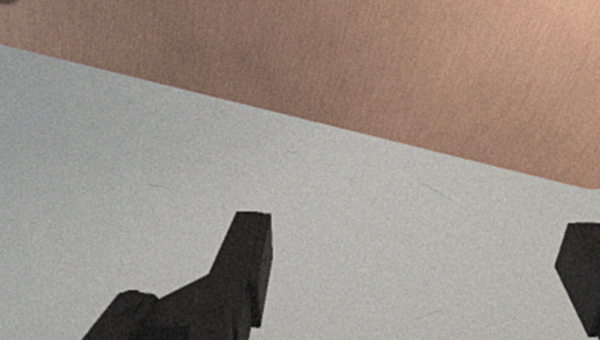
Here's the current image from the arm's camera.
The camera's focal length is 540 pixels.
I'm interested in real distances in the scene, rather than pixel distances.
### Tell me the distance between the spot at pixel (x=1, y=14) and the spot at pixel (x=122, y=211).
Estimated: 108 mm.

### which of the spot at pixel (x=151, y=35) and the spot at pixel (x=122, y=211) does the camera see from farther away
the spot at pixel (x=122, y=211)

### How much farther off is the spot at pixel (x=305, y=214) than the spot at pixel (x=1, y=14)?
About 47 mm further away.

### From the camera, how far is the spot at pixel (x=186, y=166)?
278 mm or so.

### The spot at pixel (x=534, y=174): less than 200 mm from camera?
no

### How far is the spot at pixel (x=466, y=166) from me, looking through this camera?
Roughly 269 mm from the viewpoint.

